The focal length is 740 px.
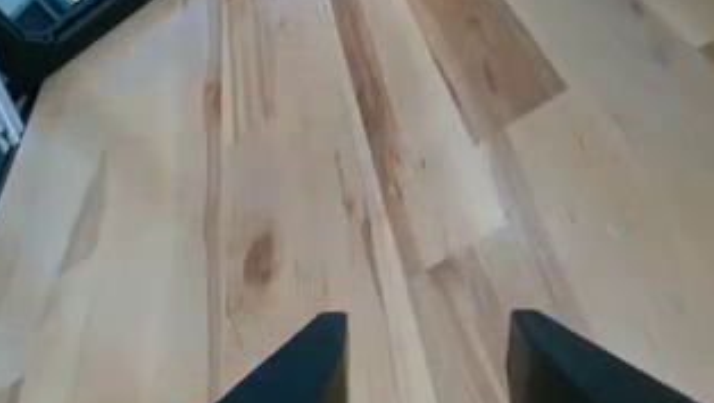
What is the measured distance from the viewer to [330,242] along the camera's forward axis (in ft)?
1.037

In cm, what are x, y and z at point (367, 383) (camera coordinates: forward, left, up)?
(25.5, -0.4, -6.3)

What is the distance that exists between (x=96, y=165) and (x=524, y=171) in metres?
0.347

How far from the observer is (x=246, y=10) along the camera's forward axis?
0.547 m

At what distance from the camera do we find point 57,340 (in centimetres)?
39.5

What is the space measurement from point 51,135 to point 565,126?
18.68 inches

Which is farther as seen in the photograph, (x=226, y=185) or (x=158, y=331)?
(x=226, y=185)

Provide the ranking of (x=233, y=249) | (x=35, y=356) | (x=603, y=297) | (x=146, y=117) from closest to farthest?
(x=603, y=297)
(x=233, y=249)
(x=35, y=356)
(x=146, y=117)

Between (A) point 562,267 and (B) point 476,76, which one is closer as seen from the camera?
(A) point 562,267

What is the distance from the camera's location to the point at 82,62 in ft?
2.302

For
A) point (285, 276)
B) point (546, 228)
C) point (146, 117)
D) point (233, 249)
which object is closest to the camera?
point (546, 228)

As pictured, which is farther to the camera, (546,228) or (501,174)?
(501,174)

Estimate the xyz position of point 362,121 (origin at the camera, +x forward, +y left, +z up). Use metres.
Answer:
(0.363, -0.003, 0.039)

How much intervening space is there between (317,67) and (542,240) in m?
0.214

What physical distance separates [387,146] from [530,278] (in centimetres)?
11.6

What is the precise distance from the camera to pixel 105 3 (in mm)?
719

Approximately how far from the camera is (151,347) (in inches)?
13.44

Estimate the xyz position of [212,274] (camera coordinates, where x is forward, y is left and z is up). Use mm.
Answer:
(351, 68, -35)

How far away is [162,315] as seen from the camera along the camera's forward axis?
352 millimetres

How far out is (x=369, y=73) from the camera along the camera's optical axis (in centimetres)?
38.7

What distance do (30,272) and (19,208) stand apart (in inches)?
3.94

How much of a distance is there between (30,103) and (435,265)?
57.2 cm

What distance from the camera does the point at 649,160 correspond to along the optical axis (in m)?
0.248
